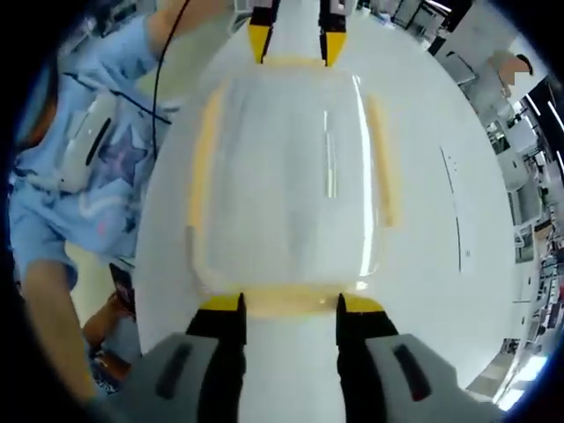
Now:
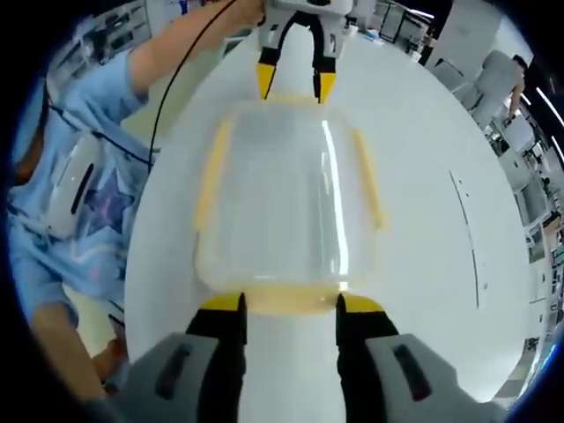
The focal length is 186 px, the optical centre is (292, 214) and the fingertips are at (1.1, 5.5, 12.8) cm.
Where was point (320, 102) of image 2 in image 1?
[327, 65]
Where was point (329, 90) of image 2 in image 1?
[337, 52]
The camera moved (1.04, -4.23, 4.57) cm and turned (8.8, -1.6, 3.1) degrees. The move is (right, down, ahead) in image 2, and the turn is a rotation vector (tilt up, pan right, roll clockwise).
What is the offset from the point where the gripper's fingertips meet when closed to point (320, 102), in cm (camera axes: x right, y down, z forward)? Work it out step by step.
Match in image 1: (327, 65)
Lens distortion: too large to triangulate
Estimated depth ≈ 19.7 cm
Right of the camera ≈ 3.4 cm
Down from the camera ≈ -13.7 cm
Offset = (right, down, depth) − fingertips = (3.4, -13.7, 19.7) − (1.1, 5.5, 12.8) = (2.3, -19.2, 6.9) cm
If I closed now, would that point be between the fingertips? no
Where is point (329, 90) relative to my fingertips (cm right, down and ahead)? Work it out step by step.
Match in image 1: (337, 52)
Lens distortion: too large to triangulate
Estimated depth ≈ 18.5 cm
Right of the camera ≈ 4.4 cm
Down from the camera ≈ -15.0 cm
Offset = (right, down, depth) − fingertips = (4.4, -15.0, 18.5) − (1.1, 5.5, 12.8) = (3.3, -20.5, 5.7) cm
If I closed now, would that point be between the fingertips? no
